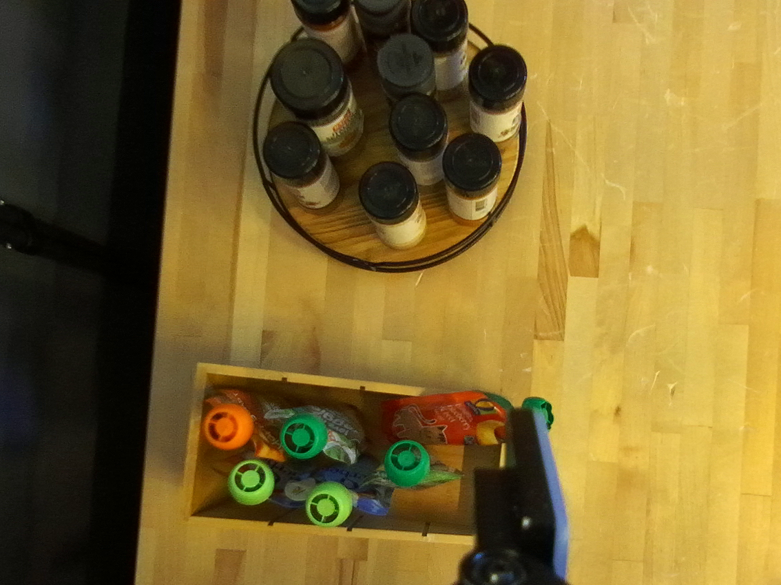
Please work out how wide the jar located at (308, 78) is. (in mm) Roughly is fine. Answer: 48
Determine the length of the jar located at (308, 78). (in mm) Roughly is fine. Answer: 89
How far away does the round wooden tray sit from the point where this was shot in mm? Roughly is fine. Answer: 649
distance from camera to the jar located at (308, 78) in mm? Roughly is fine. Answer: 529
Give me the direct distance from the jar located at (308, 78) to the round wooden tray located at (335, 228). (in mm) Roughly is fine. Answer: 147
